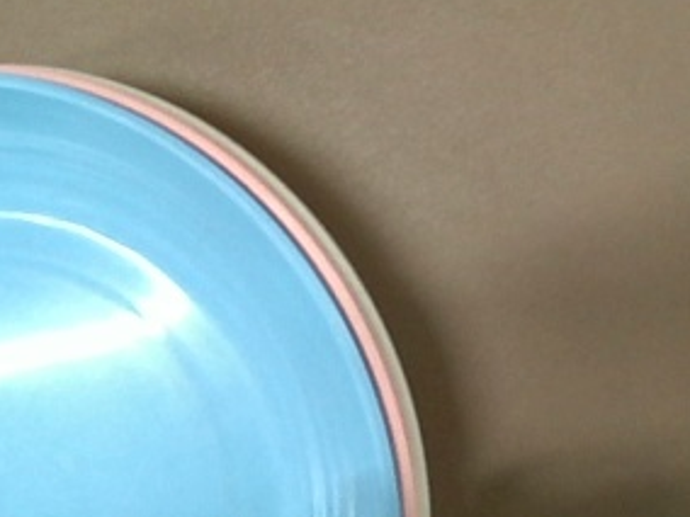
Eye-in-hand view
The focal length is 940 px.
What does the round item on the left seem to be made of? Probably glazed ceramic
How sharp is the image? It is somewhat soft and blurry, with little fine detail.
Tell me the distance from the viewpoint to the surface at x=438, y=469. roughly 21.9 cm
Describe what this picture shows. Part of a round, shiny blue plate or shallow dish with a pink band around its rim sits on a plain brown surface.
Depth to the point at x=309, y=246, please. roughly 18.5 cm
